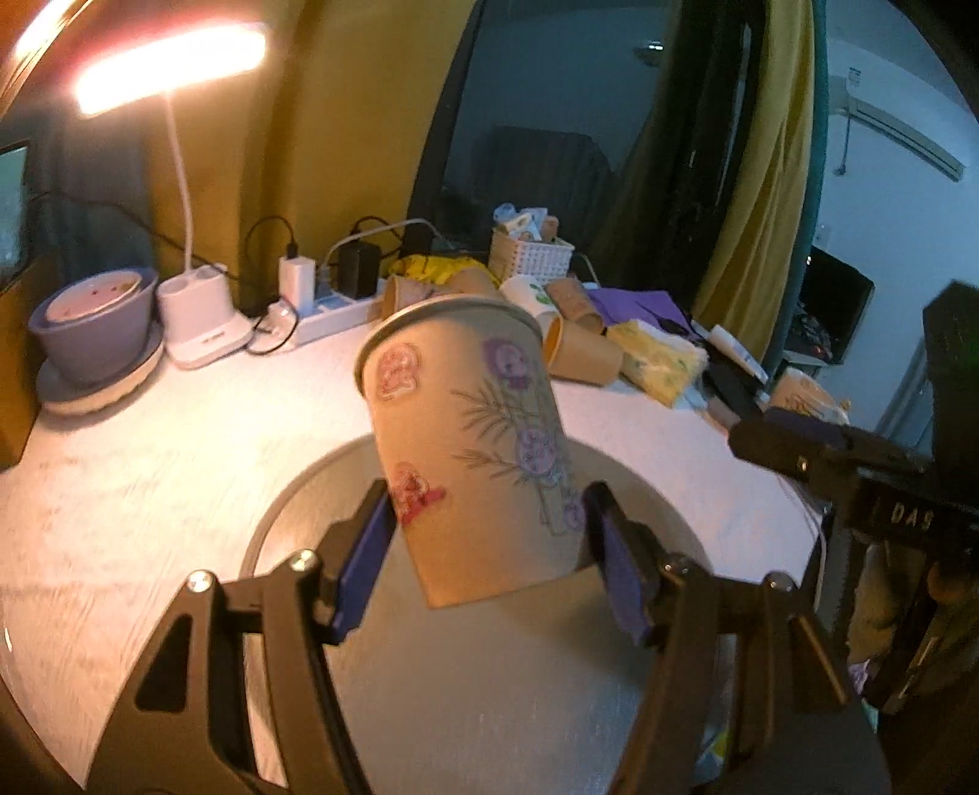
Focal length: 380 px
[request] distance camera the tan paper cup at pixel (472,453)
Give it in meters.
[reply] 0.098 meters
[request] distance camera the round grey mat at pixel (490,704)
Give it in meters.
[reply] 0.140 meters
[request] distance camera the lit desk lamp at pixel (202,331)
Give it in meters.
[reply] 0.325 meters
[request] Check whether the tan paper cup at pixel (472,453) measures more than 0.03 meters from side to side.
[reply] yes
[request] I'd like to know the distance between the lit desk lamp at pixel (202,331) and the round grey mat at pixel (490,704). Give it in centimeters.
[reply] 42.9 centimeters
